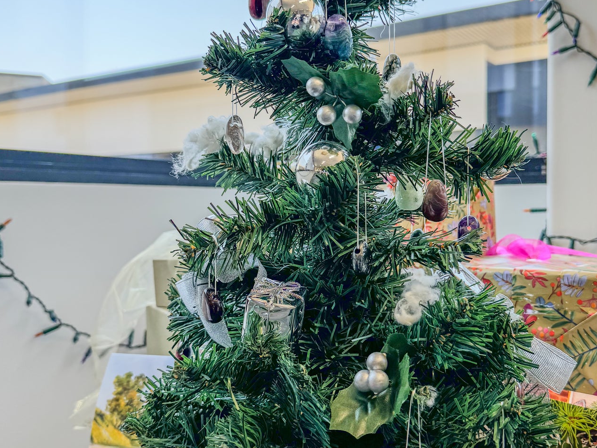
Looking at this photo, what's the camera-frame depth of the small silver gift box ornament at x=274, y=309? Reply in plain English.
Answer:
From where the picture was taken, the small silver gift box ornament at x=274, y=309 is about 0.612 m away.
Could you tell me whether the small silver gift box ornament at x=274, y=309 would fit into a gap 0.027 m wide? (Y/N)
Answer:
N
